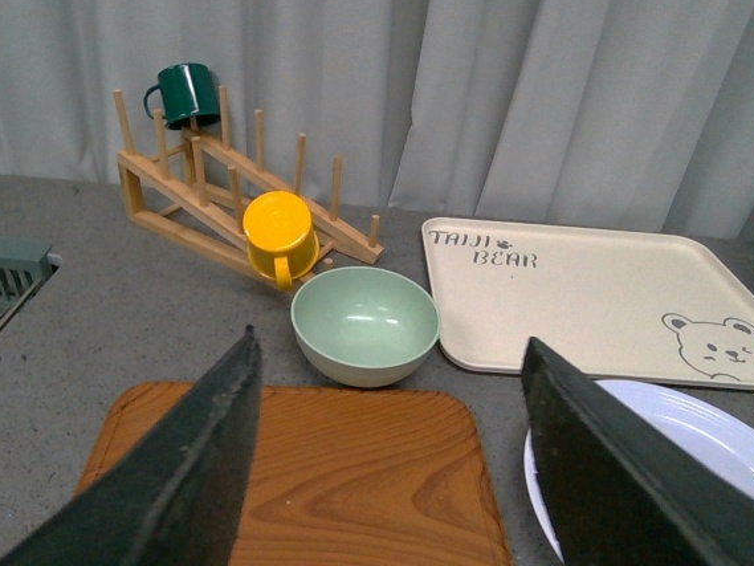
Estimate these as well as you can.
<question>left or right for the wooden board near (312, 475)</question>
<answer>left</answer>
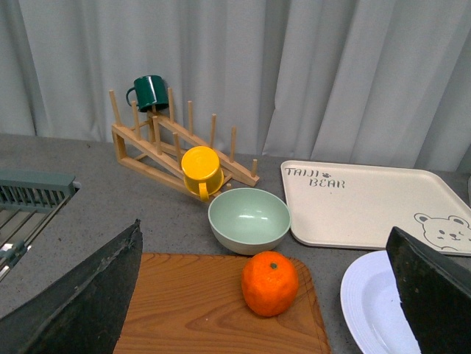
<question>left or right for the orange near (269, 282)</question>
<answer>right</answer>
